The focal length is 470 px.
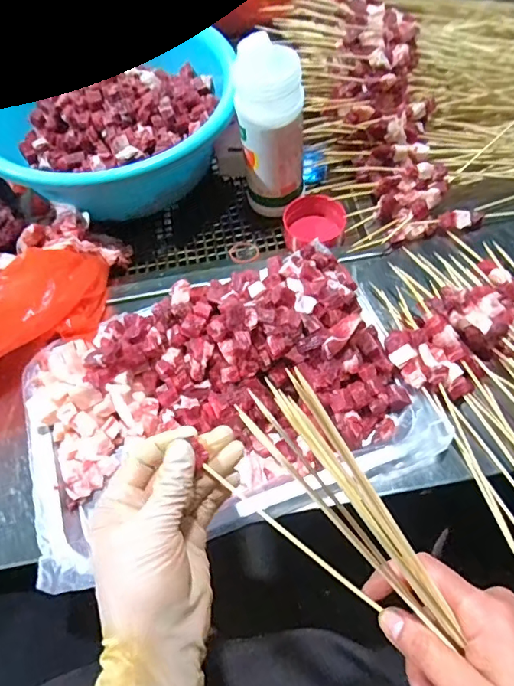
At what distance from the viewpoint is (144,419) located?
0.39m

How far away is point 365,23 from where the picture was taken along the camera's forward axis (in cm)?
47.4

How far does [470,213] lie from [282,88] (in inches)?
8.70

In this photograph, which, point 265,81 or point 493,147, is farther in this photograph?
point 493,147

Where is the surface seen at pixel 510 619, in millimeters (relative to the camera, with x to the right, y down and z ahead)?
(122, 133, 229)

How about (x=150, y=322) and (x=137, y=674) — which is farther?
(x=150, y=322)

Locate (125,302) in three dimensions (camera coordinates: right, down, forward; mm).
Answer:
(-131, -40, 475)

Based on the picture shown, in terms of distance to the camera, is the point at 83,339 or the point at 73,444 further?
the point at 83,339

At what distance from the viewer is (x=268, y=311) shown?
0.37m

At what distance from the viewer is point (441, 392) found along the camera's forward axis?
384 millimetres

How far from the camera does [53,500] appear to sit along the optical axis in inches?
14.38

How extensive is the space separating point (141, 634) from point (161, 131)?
0.47m

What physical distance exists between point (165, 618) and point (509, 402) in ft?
1.00

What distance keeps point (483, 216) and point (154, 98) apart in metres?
0.37

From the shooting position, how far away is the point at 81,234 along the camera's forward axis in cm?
47.5

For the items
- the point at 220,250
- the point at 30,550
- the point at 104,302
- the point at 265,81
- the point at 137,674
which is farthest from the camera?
the point at 220,250

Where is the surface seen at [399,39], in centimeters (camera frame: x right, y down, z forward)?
(14.2, -30.1, 47.1)

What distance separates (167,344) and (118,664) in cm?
23.0

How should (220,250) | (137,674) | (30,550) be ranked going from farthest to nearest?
(220,250), (30,550), (137,674)

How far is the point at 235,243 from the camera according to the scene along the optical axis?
0.53m

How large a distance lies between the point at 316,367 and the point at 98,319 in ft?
0.71

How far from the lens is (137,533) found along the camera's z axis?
254 mm

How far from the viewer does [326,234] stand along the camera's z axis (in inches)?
20.28
